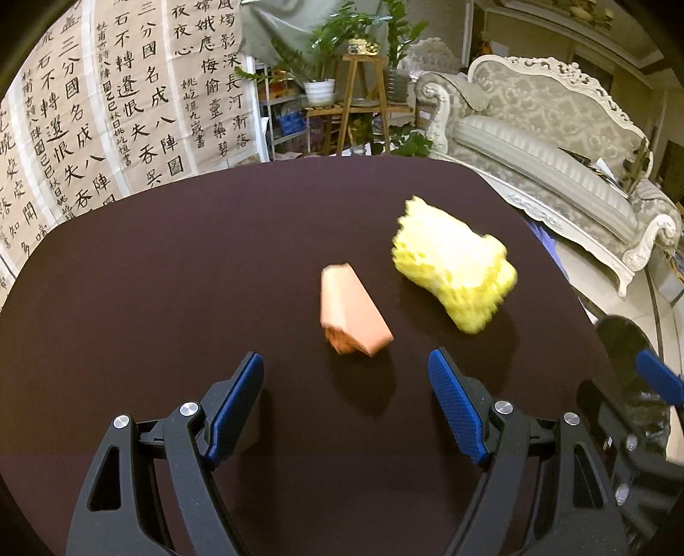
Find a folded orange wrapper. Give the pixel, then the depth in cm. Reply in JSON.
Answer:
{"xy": [353, 314], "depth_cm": 11.8}

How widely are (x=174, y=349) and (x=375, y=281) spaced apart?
0.432ft

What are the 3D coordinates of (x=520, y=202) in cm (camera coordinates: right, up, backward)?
(100.6, 50.0, -121.9)

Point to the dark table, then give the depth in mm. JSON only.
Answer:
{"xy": [171, 278], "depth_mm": 164}

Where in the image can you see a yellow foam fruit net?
[453, 267]

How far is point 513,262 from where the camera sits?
18.0 centimetres

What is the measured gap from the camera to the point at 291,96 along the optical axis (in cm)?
110.8

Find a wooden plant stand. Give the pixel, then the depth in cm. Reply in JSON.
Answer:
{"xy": [348, 100], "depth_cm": 98.9}

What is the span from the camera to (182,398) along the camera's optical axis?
0.363 ft

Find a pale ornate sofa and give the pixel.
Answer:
(556, 141)

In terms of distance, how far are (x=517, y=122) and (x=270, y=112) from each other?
166.3 centimetres

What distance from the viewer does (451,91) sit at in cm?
110.9

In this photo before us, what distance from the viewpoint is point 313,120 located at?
135.2 cm

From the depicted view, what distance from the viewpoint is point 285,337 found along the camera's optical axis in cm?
13.8

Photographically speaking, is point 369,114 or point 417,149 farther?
point 417,149

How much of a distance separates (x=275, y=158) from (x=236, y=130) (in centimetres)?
43.2

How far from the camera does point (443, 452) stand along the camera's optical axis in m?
0.098

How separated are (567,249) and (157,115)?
2.087 metres

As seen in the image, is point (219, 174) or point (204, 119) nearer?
point (219, 174)

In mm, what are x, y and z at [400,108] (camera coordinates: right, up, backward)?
(279, 918, -1095)

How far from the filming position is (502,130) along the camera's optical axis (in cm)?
108.1

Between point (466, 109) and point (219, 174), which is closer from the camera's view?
point (219, 174)
